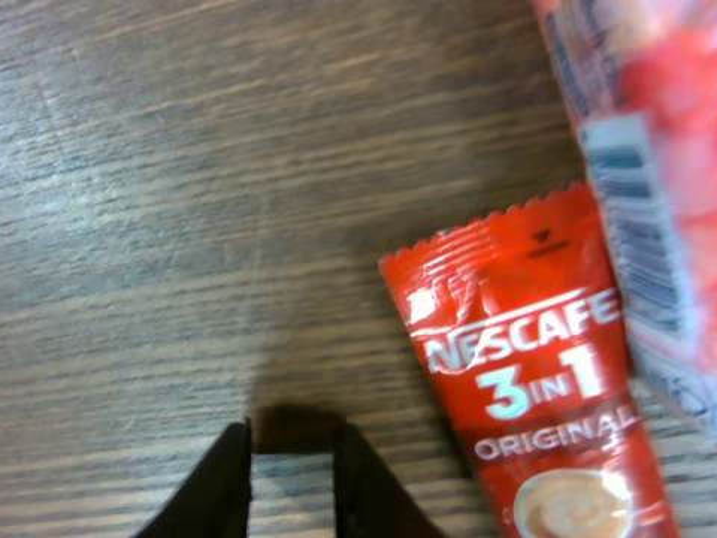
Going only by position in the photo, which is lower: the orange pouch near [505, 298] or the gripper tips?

the gripper tips

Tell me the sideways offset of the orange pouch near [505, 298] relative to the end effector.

3.4 cm to the right

